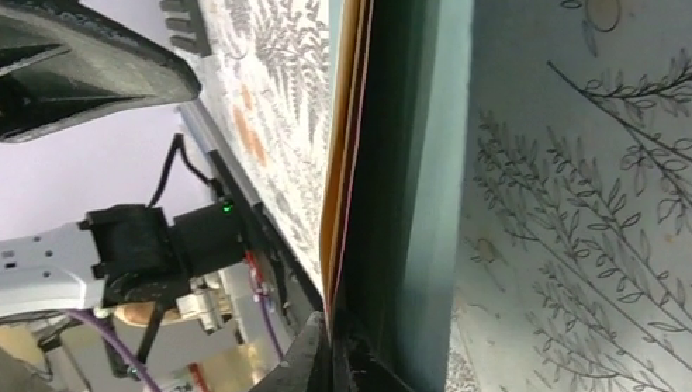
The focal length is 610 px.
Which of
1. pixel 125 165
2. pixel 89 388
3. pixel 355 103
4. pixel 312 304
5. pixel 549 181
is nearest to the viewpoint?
pixel 355 103

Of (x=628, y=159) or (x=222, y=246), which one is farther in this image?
(x=222, y=246)

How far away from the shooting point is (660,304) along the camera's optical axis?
12.8 centimetres

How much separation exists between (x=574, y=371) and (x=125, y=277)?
0.428 m

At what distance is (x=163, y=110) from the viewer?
83.1cm

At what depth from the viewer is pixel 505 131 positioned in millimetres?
161

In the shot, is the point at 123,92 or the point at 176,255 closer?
the point at 123,92

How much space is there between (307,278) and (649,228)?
1.171 ft

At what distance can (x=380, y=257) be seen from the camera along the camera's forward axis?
0.117 m

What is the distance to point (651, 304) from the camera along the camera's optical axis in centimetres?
13.1

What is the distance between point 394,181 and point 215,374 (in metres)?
0.958

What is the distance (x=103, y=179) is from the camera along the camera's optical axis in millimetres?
841

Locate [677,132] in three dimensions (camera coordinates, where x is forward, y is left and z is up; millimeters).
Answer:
(112, -60, 11)

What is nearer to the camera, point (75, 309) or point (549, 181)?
point (549, 181)

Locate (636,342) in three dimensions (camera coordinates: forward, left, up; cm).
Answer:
(13.8, -6.7, -3.4)

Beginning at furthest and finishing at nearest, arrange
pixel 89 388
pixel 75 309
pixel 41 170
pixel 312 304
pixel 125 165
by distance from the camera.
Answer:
pixel 89 388
pixel 125 165
pixel 41 170
pixel 75 309
pixel 312 304

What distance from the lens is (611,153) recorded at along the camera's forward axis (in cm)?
12.9

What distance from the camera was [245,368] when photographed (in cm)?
102.3

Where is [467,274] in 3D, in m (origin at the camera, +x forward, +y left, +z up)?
(0.206, -0.041, -0.027)

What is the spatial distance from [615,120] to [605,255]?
3.3 cm

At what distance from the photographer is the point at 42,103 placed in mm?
198

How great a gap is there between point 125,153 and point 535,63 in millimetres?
777

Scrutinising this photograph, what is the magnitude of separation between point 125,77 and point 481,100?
0.099 m
